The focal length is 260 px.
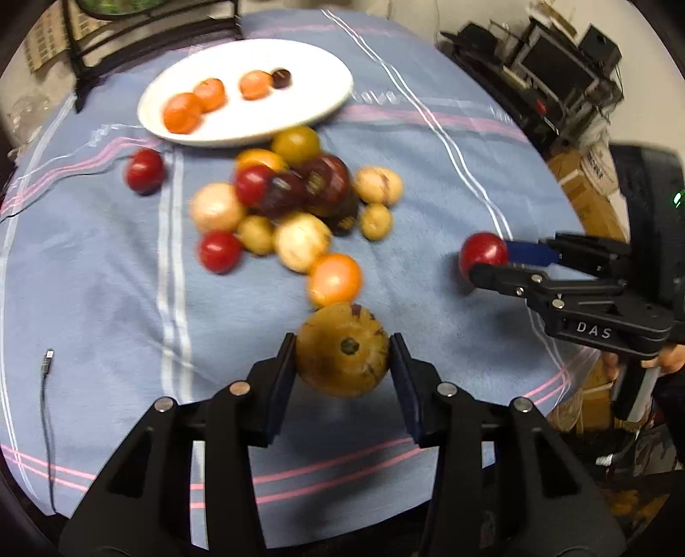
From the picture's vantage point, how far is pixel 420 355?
0.18m

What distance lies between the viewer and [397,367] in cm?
9.9

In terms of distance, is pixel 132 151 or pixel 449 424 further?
pixel 132 151

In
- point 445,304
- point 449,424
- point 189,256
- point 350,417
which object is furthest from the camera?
point 445,304

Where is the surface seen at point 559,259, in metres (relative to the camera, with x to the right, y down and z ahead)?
(0.164, -0.010, 0.148)

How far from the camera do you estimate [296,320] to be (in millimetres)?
173

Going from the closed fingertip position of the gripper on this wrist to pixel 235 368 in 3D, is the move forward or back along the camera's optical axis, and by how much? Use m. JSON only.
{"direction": "forward", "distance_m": 0.022}

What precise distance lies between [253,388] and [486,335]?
191mm

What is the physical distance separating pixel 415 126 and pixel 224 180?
0.743 ft

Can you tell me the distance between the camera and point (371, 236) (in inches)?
7.89

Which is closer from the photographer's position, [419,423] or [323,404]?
[419,423]

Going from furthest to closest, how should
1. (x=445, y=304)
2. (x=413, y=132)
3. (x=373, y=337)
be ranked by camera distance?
(x=413, y=132) > (x=445, y=304) > (x=373, y=337)

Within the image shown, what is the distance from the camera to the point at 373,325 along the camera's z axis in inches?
4.55

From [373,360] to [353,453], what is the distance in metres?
0.09

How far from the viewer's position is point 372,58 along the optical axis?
1.084 ft

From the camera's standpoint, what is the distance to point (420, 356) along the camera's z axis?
17.8cm

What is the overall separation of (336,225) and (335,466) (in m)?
0.17

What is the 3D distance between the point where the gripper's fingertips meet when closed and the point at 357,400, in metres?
0.06

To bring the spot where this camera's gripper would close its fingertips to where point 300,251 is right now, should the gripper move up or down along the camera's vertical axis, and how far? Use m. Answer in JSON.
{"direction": "up", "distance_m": 0.048}

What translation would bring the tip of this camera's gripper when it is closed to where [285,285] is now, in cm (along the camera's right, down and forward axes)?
(-3.9, -2.5, 5.1)

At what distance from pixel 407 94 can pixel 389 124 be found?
9.3cm

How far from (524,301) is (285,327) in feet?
0.72

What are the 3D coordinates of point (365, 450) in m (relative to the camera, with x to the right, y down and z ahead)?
(0.015, 0.117, 0.143)

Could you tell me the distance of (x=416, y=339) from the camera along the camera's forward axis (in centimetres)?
18.2

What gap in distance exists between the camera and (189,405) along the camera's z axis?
6.9cm

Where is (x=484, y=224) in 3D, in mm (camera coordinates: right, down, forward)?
(145, -48, 237)

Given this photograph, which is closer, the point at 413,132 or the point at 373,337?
the point at 373,337
